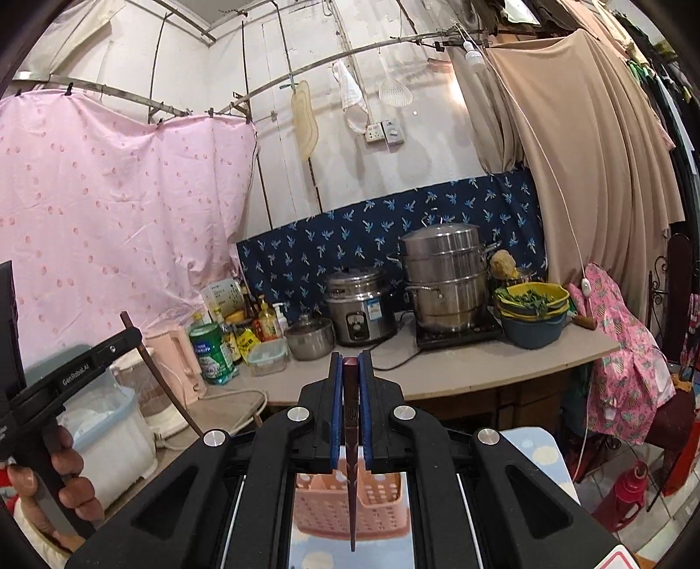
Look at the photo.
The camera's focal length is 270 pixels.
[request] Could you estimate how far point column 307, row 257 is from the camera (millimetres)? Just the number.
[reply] 1247
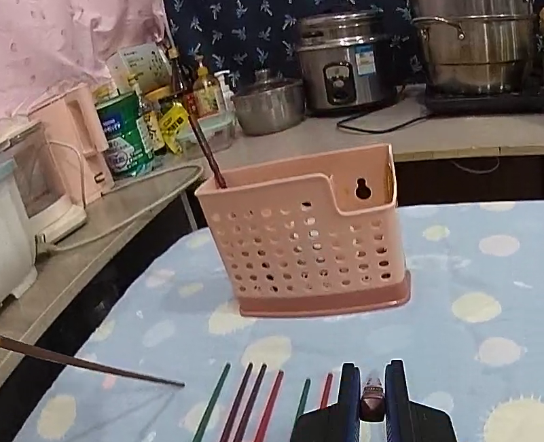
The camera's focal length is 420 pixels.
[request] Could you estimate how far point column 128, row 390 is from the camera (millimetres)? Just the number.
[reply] 401
